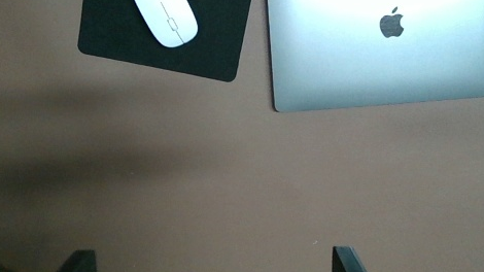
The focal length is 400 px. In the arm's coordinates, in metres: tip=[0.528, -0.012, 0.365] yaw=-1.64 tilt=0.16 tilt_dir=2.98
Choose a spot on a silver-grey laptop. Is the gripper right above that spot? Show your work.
Silver-grey laptop: at (384, 19)
Spot straight below the gripper: (238, 84)
Gap right in the image ≈ 0.185 m
Gap up in the image ≈ 0.081 m
Image right, in the arm's axes = (cos(yaw), sin(yaw)) = (cos(-1.64), sin(-1.64)) = (-0.069, -0.998)
Image up, in the arm's axes = (-sin(yaw), cos(yaw)) = (0.998, -0.069)
Move = gap right × image right + gap up × image up = 0.185 × (-0.069, -0.998) + 0.081 × (0.998, -0.069) = (0.068, -0.190) m
Target = tip + move = (0.528, -0.012) + (0.068, -0.190) = (0.596, -0.202) m
Length of the move = √(0.068² + (-0.190)²) = 0.202 m
Lined up (within 0.02 m)? 0.202 ≥ 0.02, so no
